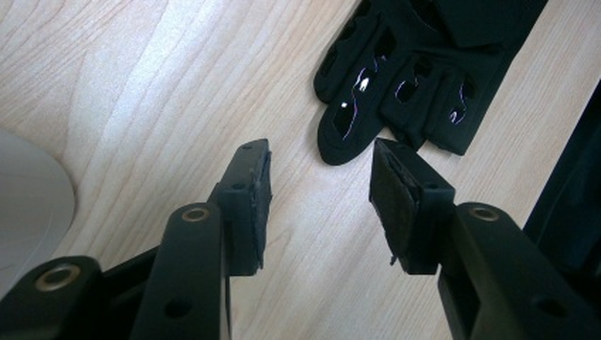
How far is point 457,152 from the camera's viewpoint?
17.7 cm

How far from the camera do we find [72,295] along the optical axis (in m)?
0.053

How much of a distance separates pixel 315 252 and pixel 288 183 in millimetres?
40

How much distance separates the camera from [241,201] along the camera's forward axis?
0.266ft

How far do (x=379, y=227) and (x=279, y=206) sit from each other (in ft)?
0.190

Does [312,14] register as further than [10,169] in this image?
Yes

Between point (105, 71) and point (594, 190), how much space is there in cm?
34.4

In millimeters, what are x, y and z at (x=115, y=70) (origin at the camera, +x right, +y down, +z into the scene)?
(-92, -50, 152)

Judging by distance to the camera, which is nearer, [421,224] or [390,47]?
[421,224]

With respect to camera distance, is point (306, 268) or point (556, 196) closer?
point (306, 268)

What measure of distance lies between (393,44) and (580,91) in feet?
0.483

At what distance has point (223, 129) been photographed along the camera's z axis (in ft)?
0.527

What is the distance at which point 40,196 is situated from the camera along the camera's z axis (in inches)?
4.52

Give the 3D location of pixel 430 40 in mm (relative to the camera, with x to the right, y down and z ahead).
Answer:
(73, -74, 173)

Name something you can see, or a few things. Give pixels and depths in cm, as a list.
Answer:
- flat glove (418, 71): 17.0 cm

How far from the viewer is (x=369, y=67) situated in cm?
16.4

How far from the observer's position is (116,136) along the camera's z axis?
0.493 ft

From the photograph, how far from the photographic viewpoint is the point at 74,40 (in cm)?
15.0
